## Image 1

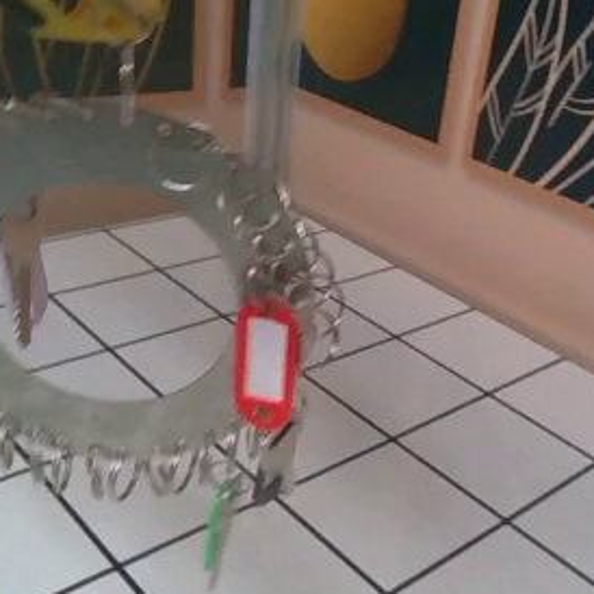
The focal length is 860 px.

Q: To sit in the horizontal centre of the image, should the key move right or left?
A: right
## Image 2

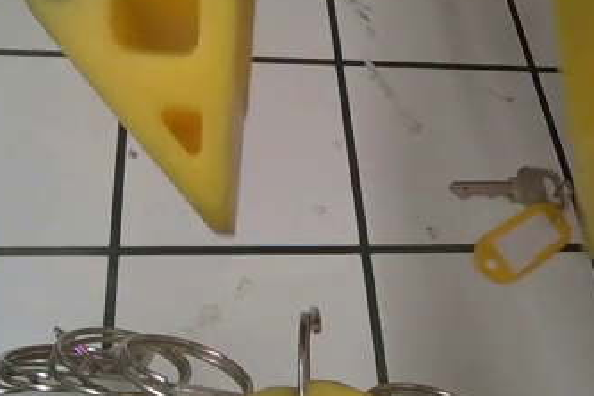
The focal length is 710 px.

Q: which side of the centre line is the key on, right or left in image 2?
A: right
